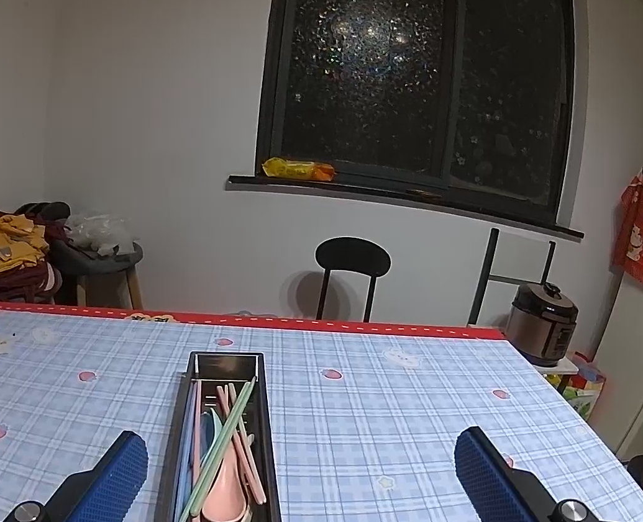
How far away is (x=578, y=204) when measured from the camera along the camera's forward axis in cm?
151.6

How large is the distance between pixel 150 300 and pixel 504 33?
1.925m

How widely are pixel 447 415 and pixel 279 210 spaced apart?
3.405ft

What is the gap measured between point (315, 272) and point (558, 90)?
4.906ft

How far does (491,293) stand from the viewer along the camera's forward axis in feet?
5.166

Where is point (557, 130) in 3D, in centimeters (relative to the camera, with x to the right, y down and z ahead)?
(115.1, -68.5, 154.6)

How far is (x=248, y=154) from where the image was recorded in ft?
4.296

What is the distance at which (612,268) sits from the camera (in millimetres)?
1628

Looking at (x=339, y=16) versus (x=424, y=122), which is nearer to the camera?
(x=339, y=16)

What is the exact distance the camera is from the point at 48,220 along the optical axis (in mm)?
1032

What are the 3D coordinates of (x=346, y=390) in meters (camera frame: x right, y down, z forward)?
(0.036, 0.176, 0.503)

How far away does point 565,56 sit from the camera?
1.429 meters

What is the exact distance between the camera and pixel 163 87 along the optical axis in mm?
1200

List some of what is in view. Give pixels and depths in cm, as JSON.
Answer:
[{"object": "long metal tray", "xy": [180, 437], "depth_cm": 32.5}, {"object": "pink spoon", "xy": [225, 493], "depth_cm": 28.3}, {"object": "black chair", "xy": [354, 264], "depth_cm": 125.8}]

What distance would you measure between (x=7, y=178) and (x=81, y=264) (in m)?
0.462

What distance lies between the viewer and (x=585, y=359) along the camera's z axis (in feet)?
5.499

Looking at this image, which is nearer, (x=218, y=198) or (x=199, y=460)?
(x=199, y=460)

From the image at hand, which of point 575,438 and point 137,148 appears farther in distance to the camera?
point 137,148
